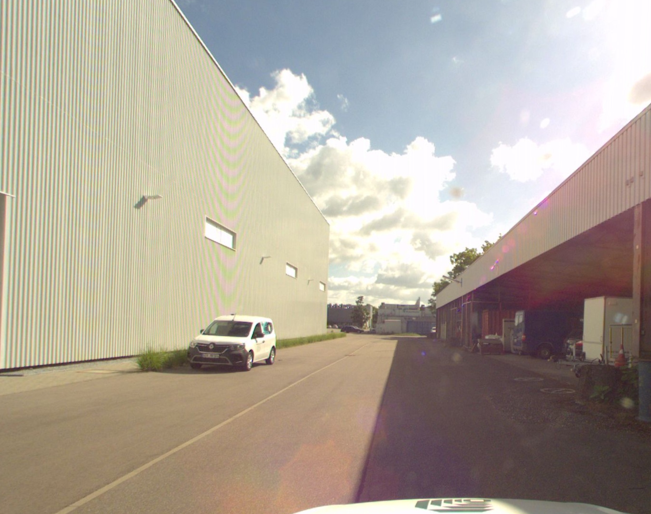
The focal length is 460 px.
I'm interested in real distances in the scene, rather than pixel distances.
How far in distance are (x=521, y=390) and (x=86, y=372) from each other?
1191 centimetres

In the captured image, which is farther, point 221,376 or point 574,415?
point 221,376

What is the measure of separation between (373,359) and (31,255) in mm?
12897

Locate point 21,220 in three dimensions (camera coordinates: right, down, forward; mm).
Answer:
(-7355, -744, 14489)

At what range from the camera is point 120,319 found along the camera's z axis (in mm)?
18337

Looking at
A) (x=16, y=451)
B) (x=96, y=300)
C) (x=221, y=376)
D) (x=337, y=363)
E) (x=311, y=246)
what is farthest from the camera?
(x=311, y=246)

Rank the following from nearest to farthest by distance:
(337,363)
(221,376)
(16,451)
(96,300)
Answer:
(16,451) < (221,376) < (96,300) < (337,363)

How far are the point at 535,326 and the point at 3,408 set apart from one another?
18.2 metres

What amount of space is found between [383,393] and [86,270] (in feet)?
35.4

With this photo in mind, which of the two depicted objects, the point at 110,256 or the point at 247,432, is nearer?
the point at 247,432

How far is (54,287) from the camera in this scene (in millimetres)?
15474

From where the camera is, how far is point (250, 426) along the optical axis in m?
7.69

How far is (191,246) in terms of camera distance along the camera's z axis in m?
23.9

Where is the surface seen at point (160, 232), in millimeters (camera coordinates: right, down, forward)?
(-6180, -799, 21259)

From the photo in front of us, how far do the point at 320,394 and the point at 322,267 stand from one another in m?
47.3

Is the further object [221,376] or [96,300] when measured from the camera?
[96,300]

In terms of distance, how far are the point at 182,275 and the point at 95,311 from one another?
602 cm

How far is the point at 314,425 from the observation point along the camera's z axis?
7.30 m

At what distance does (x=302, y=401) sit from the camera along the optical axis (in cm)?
985

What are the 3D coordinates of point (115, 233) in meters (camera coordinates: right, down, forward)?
(-6.71, -0.63, 18.32)

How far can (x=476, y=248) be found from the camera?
69.0 m

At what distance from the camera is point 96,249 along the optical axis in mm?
17253

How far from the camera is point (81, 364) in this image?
16.5 meters
